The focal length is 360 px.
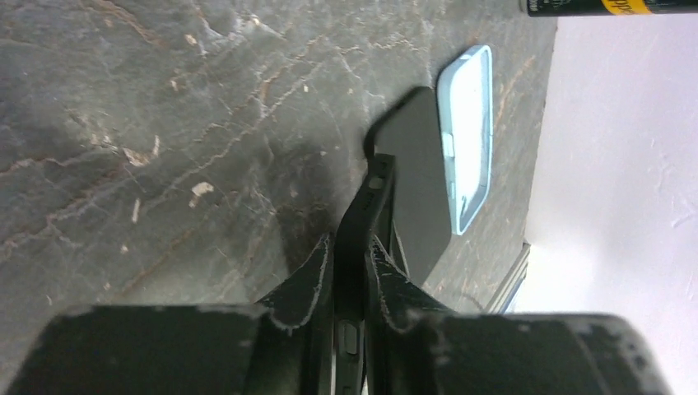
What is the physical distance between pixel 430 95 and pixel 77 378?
0.752 feet

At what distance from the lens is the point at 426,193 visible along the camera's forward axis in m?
0.262

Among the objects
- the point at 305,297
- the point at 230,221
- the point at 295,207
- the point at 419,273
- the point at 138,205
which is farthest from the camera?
the point at 419,273

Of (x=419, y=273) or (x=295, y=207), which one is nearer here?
(x=295, y=207)

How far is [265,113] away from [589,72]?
51.5 cm

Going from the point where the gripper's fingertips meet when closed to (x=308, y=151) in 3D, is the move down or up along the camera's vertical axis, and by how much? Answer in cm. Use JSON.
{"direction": "up", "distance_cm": 4.1}

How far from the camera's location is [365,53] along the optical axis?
0.601ft

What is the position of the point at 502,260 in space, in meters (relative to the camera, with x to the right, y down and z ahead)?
(0.221, 0.093, 0.529)

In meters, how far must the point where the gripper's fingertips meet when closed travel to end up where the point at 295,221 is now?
0.037

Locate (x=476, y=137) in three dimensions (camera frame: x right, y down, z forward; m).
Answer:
(0.109, -0.055, 0.318)

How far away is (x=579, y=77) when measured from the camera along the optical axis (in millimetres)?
496

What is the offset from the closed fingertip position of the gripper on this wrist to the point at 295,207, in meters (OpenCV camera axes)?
(-0.027, -0.014, 0.022)

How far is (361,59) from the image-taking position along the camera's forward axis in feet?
0.598

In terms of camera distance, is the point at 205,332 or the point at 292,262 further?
the point at 292,262

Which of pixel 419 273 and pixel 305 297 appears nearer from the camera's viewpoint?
pixel 305 297

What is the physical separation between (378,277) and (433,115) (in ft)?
0.556

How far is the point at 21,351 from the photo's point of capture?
10.1cm

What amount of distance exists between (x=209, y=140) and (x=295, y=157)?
4.3 cm

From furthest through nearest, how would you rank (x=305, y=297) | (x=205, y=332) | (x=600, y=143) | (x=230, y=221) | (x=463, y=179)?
1. (x=600, y=143)
2. (x=463, y=179)
3. (x=230, y=221)
4. (x=305, y=297)
5. (x=205, y=332)

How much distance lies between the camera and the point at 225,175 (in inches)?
5.43

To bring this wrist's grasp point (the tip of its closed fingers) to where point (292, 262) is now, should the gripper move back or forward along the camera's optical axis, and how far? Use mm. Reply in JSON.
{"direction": "forward", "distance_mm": 29}

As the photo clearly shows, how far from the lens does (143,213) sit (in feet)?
0.386

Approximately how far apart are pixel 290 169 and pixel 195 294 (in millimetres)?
65

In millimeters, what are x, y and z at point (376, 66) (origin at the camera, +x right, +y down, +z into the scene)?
(12, -72, 193)

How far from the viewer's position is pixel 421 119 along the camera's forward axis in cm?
22.8

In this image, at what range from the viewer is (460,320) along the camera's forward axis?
3.4 cm

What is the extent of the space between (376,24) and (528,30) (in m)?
0.267
